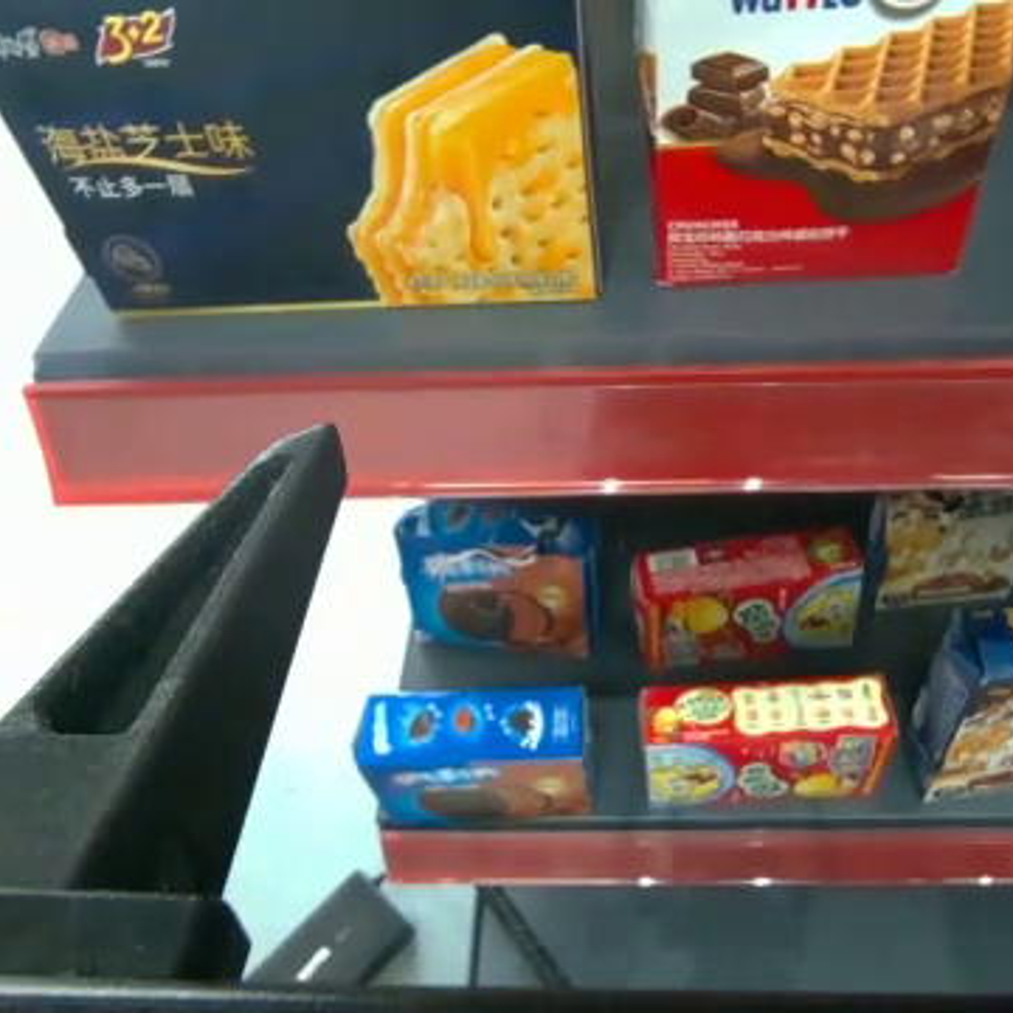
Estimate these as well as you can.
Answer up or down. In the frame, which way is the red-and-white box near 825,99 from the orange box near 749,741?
up
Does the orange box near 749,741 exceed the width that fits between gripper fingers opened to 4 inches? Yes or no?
no
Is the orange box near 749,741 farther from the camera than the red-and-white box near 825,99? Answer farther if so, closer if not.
farther
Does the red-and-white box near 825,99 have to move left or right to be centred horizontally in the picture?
left
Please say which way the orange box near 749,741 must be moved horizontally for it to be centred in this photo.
left
